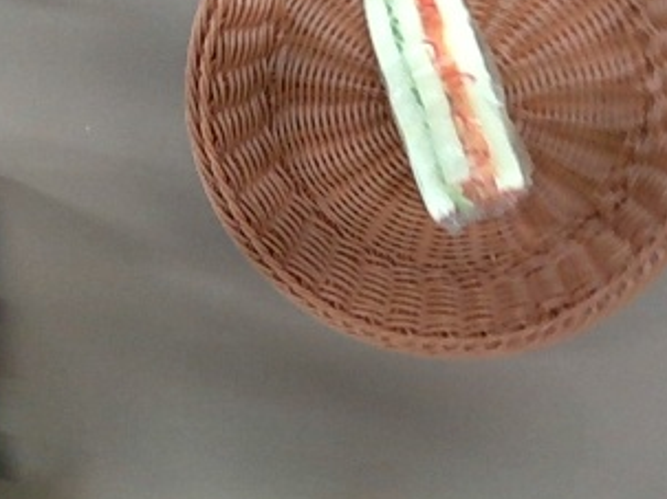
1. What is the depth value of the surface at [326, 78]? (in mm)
roughly 500 mm
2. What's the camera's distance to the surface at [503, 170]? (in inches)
roughly 15.4 in
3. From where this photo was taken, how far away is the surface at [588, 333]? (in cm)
roughly 55.1 cm
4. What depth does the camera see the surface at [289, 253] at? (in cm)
roughly 51.5 cm
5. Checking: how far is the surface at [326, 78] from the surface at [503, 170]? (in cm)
roughly 14.9 cm
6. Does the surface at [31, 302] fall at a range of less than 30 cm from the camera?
no
